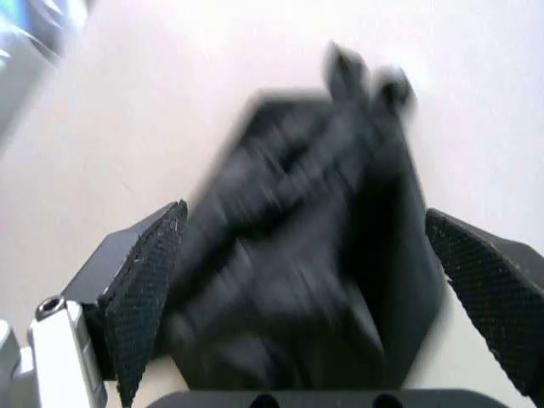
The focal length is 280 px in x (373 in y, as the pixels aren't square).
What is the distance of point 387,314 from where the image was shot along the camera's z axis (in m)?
0.299

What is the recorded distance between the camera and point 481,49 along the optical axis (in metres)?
0.364

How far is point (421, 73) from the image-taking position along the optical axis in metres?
0.377

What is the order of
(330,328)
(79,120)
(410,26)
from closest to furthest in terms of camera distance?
(330,328), (410,26), (79,120)

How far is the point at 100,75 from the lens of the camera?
1.656ft

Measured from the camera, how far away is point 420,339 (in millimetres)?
285

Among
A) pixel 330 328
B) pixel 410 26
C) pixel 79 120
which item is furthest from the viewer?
pixel 79 120

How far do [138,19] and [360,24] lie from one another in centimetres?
39.5

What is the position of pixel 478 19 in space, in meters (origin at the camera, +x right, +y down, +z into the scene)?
(0.284, -0.190, 0.371)

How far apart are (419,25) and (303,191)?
253 millimetres

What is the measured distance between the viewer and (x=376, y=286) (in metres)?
0.307

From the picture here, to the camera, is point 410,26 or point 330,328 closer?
point 330,328

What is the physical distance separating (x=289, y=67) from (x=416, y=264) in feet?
0.904

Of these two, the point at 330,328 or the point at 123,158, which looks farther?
the point at 123,158

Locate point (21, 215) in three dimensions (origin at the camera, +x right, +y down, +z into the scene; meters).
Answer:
(-0.453, 0.013, 0.496)

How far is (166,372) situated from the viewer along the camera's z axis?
39.3 centimetres

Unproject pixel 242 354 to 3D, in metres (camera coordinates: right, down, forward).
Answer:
(-0.033, 0.134, 0.334)

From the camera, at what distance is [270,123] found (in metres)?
0.389

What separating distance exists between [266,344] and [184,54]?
1.234 feet

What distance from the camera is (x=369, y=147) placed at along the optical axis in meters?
0.334

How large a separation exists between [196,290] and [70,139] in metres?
0.343

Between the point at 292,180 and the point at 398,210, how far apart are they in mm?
127
